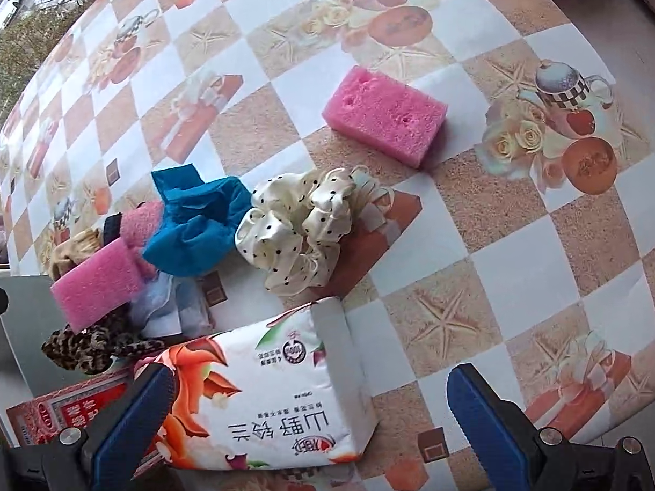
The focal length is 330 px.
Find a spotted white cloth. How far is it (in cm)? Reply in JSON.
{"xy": [290, 234], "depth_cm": 17.2}
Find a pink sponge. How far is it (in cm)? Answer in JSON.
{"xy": [376, 110], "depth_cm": 18.9}
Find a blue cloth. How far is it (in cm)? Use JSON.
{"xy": [194, 236], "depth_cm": 20.7}
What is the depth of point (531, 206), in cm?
18.3
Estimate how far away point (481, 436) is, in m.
0.079
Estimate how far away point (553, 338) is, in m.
0.179
